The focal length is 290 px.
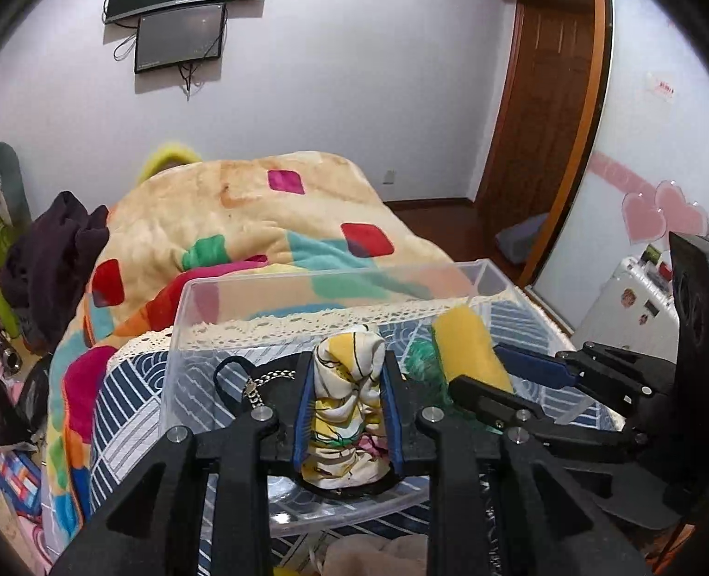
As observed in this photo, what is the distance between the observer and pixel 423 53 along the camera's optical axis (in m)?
1.219

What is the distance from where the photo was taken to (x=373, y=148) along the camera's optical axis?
1.549 m

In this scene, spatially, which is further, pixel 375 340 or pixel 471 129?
pixel 471 129

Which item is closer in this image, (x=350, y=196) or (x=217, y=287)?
(x=217, y=287)

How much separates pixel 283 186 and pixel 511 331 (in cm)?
55.4

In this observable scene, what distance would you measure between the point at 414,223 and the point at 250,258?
1.568 m

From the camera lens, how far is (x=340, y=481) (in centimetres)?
11.2

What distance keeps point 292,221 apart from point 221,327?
1.028 feet

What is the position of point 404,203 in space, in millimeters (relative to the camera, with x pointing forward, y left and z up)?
(1940, -352, 603)

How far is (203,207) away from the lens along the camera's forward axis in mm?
512

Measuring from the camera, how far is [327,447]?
108 millimetres

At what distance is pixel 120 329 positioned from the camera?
324 millimetres

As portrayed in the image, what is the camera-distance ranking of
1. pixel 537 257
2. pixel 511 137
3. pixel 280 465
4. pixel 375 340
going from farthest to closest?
1. pixel 511 137
2. pixel 537 257
3. pixel 375 340
4. pixel 280 465

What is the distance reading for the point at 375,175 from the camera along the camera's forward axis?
5.536 ft

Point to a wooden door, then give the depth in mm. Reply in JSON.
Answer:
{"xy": [549, 128], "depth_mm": 1329}

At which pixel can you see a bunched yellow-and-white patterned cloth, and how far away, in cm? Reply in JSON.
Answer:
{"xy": [348, 406], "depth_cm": 11.0}

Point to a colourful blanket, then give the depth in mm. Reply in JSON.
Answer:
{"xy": [258, 221], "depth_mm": 494}

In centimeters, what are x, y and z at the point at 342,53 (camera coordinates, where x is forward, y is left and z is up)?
(107.3, 5.3, 118.2)

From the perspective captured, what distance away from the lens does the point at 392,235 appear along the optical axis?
0.553 m

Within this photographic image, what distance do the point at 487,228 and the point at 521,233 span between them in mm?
527

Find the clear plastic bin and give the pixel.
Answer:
[332,286]
